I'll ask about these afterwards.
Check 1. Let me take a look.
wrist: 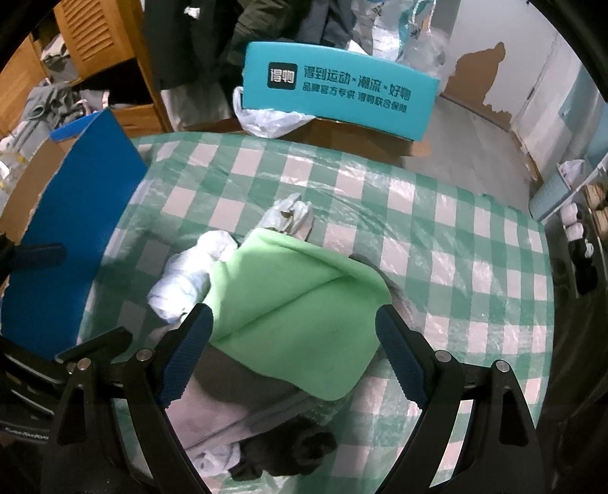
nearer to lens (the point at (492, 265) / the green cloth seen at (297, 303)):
the green cloth seen at (297, 303)
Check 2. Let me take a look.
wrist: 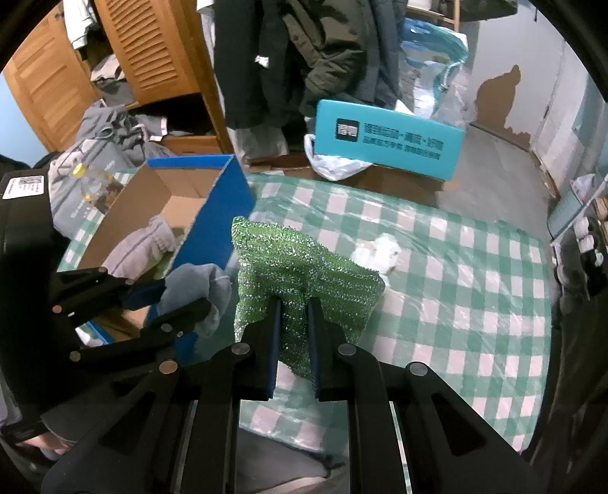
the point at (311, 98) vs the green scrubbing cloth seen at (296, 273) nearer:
the green scrubbing cloth seen at (296, 273)
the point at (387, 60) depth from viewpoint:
34.4 cm
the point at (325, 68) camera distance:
38.9 cm
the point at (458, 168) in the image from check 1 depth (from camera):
76.9 cm
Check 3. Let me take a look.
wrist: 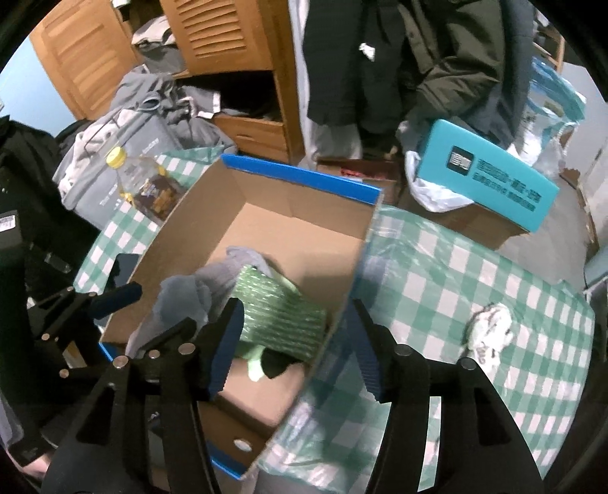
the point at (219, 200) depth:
33.3 cm
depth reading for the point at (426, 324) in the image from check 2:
28.7 cm
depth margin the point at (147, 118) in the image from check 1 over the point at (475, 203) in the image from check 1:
42.0 cm
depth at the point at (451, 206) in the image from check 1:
23.0 cm
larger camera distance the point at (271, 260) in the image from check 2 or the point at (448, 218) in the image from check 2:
the point at (448, 218) in the image from check 2
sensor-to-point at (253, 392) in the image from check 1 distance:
12.6 cm
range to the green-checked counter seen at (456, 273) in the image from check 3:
28.0 cm
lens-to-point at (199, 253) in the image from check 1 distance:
18.4 cm
